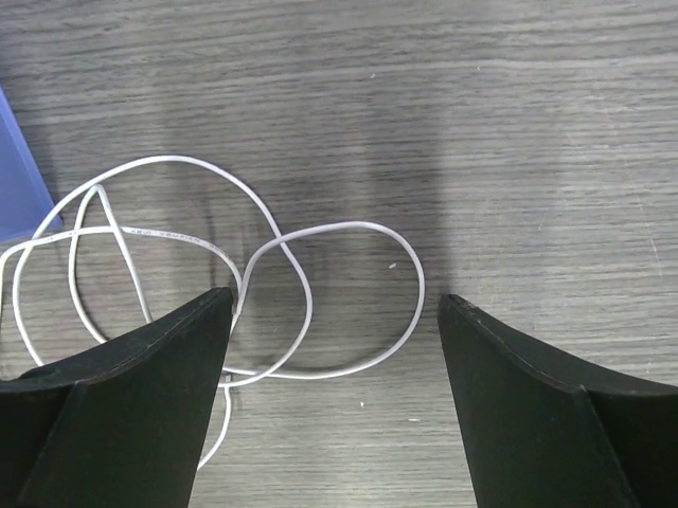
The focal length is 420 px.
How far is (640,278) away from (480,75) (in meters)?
0.091

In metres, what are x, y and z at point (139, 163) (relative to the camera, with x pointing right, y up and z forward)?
(-0.070, 0.031, 0.142)

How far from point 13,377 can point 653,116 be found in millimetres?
253

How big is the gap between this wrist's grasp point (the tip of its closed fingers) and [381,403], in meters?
0.046

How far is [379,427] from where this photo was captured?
6.46 inches

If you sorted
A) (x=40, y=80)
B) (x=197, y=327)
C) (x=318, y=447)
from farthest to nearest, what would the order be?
(x=318, y=447) → (x=40, y=80) → (x=197, y=327)

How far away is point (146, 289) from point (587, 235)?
0.159 metres

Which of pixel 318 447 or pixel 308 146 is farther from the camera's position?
pixel 318 447

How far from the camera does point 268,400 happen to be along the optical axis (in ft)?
0.536

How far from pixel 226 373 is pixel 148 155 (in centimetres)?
8.6

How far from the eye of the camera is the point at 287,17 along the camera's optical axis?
12.9 cm

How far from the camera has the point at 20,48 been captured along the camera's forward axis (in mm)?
135

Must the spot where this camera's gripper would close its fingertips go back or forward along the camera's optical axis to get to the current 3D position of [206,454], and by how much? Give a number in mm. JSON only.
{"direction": "forward", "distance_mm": 21}

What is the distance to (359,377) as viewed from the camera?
6.26 inches

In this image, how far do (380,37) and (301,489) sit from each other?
0.175m

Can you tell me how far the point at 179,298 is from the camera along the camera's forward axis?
0.154 meters

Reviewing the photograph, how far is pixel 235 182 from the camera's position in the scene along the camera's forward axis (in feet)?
0.467

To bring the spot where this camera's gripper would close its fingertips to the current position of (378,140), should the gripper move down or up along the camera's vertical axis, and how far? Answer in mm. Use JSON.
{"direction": "up", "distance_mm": 56}

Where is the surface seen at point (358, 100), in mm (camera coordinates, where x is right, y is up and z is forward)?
(6, 50, 134)

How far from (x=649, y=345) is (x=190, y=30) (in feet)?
0.637

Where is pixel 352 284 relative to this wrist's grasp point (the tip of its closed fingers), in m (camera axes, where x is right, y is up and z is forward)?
(0.007, 0.007, 0.001)

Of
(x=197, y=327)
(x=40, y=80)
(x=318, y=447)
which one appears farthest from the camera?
(x=318, y=447)

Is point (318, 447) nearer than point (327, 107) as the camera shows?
No

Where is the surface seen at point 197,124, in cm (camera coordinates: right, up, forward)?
(-4.8, 4.3, 13.9)

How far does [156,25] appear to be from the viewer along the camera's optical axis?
5.18 inches

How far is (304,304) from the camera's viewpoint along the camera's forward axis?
0.153m

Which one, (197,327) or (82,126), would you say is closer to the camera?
(197,327)
